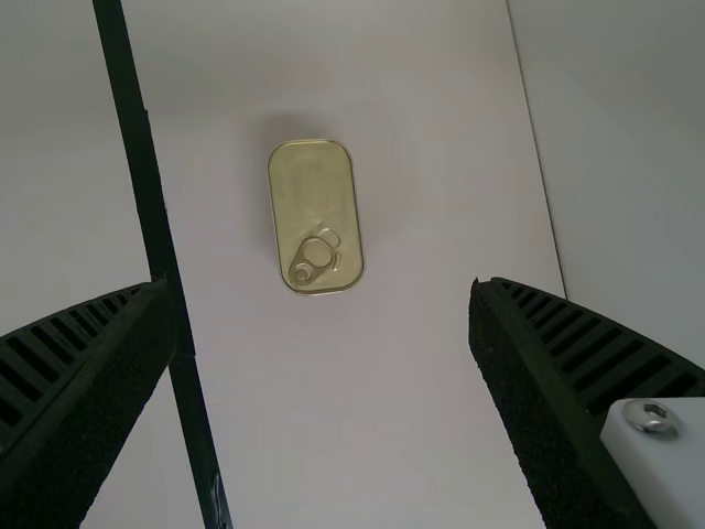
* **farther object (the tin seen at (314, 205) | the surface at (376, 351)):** the surface at (376, 351)
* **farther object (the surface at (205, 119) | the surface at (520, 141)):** the surface at (520, 141)
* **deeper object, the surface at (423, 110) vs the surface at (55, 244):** the surface at (423, 110)
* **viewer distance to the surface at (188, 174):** 31 centimetres
